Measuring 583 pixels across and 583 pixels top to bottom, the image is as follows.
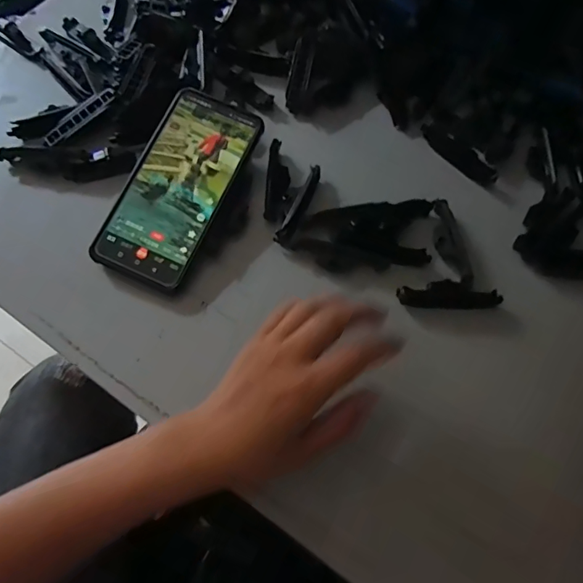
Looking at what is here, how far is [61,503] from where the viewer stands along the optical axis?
0.879 ft

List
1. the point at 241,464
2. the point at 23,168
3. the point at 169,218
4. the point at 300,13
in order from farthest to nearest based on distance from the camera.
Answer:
the point at 300,13
the point at 23,168
the point at 169,218
the point at 241,464

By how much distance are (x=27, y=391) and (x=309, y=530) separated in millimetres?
347

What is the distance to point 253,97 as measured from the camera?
17.69 inches

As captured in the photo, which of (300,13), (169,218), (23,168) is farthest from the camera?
(300,13)

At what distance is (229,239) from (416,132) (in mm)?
211

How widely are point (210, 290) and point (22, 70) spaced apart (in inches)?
12.43

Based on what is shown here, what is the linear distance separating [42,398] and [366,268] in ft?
1.163

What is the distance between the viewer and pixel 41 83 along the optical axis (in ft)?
1.535

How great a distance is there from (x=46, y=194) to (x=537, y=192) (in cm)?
44.3

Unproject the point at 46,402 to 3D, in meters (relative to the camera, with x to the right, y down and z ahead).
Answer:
(-0.249, 0.113, 0.471)

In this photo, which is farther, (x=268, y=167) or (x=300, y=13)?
(x=300, y=13)

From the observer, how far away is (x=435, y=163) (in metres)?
0.431

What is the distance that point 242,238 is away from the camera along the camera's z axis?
15.32 inches

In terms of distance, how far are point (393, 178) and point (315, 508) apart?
291mm

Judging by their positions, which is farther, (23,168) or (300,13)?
(300,13)

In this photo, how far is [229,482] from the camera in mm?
284

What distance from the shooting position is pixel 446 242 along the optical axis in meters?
0.389

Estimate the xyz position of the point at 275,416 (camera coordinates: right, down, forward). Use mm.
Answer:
(-9, 71, 265)

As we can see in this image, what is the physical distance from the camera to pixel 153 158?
387 mm

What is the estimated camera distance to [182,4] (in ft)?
1.542

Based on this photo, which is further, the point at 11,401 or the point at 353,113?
the point at 11,401

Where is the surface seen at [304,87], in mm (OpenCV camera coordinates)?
(13, -197, 446)
